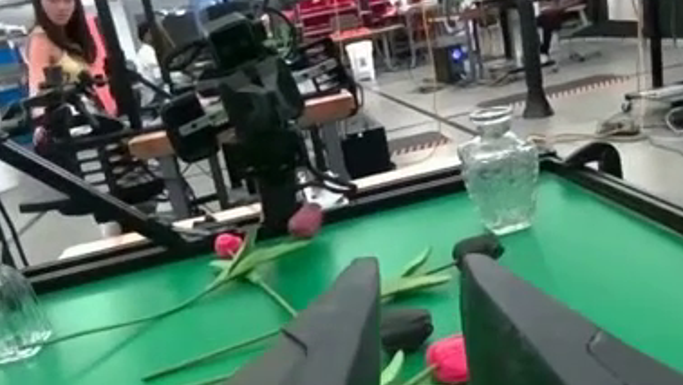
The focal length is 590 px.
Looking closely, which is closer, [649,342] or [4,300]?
[649,342]

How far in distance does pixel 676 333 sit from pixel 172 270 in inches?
21.55

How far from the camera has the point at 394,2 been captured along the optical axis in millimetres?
5271

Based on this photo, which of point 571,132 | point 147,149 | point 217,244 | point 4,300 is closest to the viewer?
point 4,300

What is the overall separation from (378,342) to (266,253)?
59.0 centimetres

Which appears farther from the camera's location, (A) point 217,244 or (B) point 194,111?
(A) point 217,244

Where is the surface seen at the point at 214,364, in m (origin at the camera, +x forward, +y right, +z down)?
(0.488, -0.104, 0.141)

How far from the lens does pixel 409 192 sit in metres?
0.782

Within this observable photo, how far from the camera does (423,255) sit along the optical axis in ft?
1.916

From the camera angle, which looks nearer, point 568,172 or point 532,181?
point 532,181

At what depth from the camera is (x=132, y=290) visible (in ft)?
2.270

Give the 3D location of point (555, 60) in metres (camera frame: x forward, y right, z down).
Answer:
(5.466, 2.038, -1.254)

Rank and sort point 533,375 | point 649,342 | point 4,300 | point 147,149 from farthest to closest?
point 147,149 > point 4,300 > point 649,342 > point 533,375

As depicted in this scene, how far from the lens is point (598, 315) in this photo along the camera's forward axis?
43.4 centimetres

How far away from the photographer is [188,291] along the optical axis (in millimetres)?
650

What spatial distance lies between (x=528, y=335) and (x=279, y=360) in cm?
3.3

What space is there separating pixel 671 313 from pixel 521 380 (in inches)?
15.96

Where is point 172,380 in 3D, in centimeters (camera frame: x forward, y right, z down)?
(47.7, -13.5, 15.1)

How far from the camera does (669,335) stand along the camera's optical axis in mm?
394

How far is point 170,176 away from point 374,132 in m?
1.035

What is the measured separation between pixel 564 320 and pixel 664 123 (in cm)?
414.0

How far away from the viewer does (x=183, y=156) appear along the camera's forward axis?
23.06 inches

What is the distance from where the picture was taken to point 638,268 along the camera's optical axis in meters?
0.490
